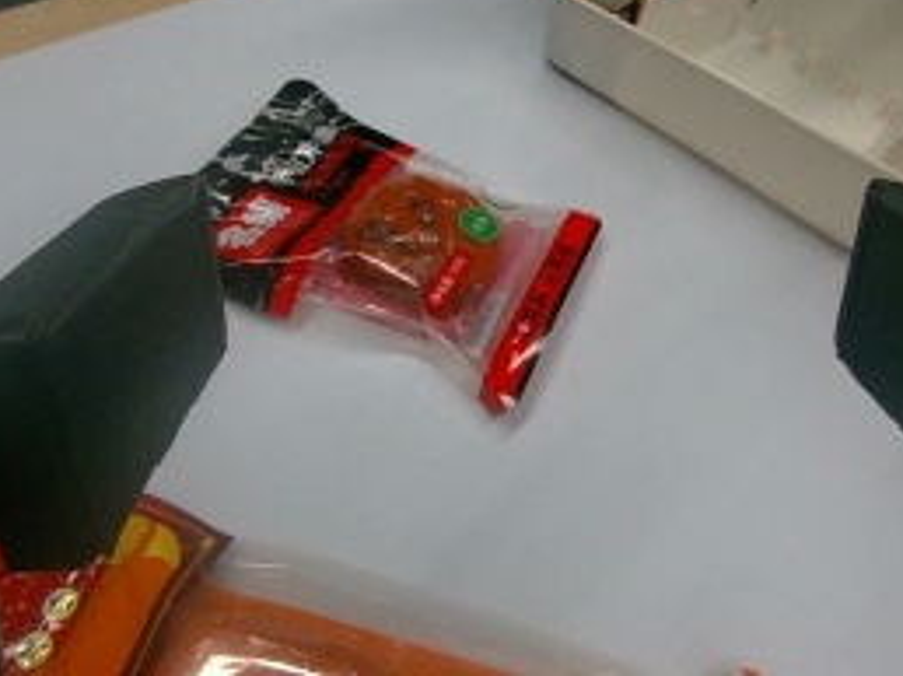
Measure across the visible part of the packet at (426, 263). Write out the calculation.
True span ≈ 15.4 cm
Opposite edges: (211, 163), (554, 323)
Span in pixels = √((554 − 211)² + (323 − 163)²) = 378 px
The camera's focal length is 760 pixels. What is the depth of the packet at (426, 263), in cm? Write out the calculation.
Distance = focal length × true span / span in pixels = 760 × 15.4 / 378 = 31.0 cm
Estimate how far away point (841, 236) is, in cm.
33.7
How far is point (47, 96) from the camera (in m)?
0.348
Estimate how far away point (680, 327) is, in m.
0.304
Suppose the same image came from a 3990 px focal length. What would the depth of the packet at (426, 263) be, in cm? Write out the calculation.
Distance = focal length × true span / span in pixels = 3990 × 15.4 / 378 = 162.6 cm
